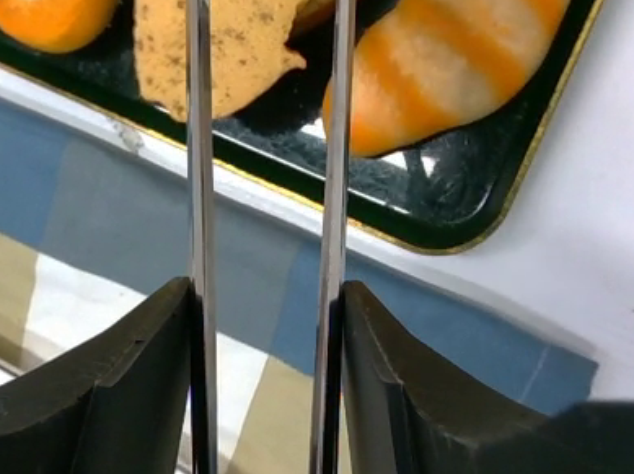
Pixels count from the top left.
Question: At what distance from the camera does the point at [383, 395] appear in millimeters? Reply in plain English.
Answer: From the lens, the point at [383, 395] is about 83 millimetres away.

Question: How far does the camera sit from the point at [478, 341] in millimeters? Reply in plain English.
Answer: The point at [478, 341] has a depth from the camera of 270 millimetres.

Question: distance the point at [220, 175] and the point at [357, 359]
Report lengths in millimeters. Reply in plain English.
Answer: Between the point at [220, 175] and the point at [357, 359], the distance is 212 millimetres.

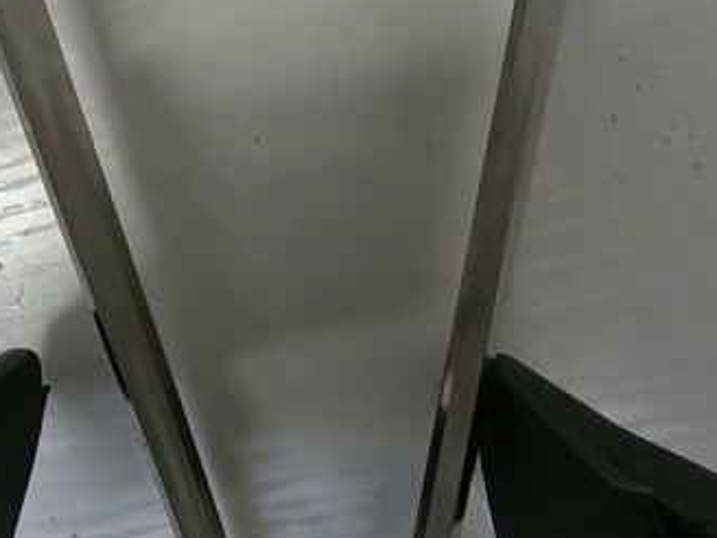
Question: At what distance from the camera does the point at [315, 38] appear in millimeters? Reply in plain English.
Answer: From the lens, the point at [315, 38] is about 137 millimetres away.

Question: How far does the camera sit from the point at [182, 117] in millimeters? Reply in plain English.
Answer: The point at [182, 117] has a depth from the camera of 140 millimetres.

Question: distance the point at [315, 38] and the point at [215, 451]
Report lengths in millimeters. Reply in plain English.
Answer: Between the point at [315, 38] and the point at [215, 451], the distance is 75 millimetres.

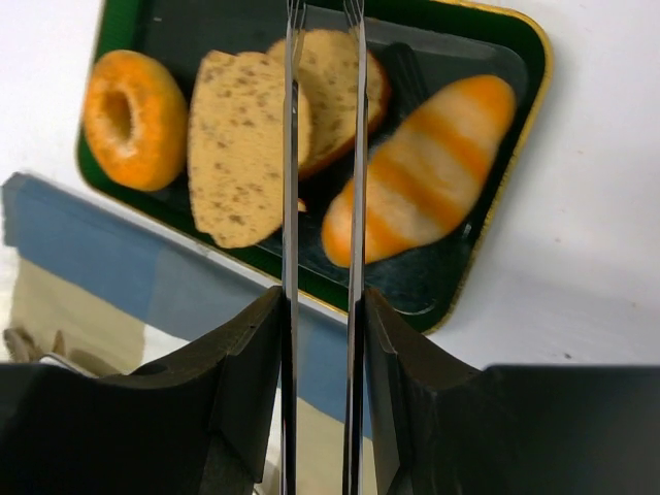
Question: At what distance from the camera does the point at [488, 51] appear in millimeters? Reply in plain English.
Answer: From the lens, the point at [488, 51] is about 218 millimetres away.

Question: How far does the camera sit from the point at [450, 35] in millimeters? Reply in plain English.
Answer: The point at [450, 35] has a depth from the camera of 225 millimetres.

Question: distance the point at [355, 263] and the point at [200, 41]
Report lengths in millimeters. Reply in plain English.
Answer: Between the point at [355, 263] and the point at [200, 41], the distance is 231 millimetres.

